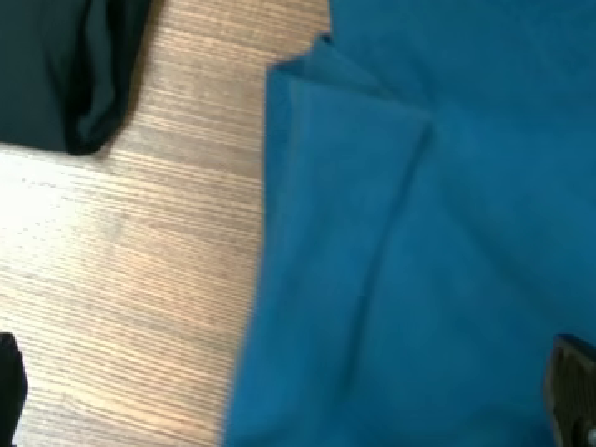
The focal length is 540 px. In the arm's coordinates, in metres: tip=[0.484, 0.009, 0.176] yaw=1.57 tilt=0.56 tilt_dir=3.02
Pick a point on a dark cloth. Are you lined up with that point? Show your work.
Dark cloth: at (0, 62)
Going straight down, the gripper lands at: (257, 271)
Offset right in the picture: about -0.120 m
Offset up in the picture: about 0.097 m
Picture right, in the arm's axes = (cos(yaw), sin(yaw)) = (cos(1.57), sin(1.57)) = (0.001, 1.000)
Picture up, in the arm's axes = (-sin(yaw), cos(yaw)) = (-1.000, 0.001)
Move = offset right * picture right + offset up * picture up = -0.120 * (0.001, 1.000) + 0.097 * (-1.000, 0.001) = (-0.097, -0.120) m
Target = tip + move = (0.484, 0.009) + (-0.097, -0.120) = (0.387, -0.111) m
Length of the move = sqrt((-0.097)^2 + (-0.120)^2) = 0.154 m
Lined up (within 0.02 m)? 0.154 >= 0.02, so no
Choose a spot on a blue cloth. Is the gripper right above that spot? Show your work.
Blue cloth: at (543, 127)
Going straight down, the gripper lands at: (257, 271)
Offset right in the picture: about 0.155 m
Offset up in the picture: about 0.080 m
Picture right, in the arm's axes = (cos(yaw), sin(yaw)) = (cos(1.57), sin(1.57)) = (0.001, 1.000)
Picture up, in the arm's axes = (-sin(yaw), cos(yaw)) = (-1.000, 0.001)
Move = offset right * picture right + offset up * picture up = 0.155 * (0.001, 1.000) + 0.080 * (-1.000, 0.001) = (-0.080, 0.155) m
Target = tip + move = (0.484, 0.009) + (-0.080, 0.155) = (0.404, 0.164) m
Length of the move = sqrt((-0.080)^2 + 0.155^2) = 0.174 m
Lined up (within 0.02 m)? 0.174 >= 0.02, so no
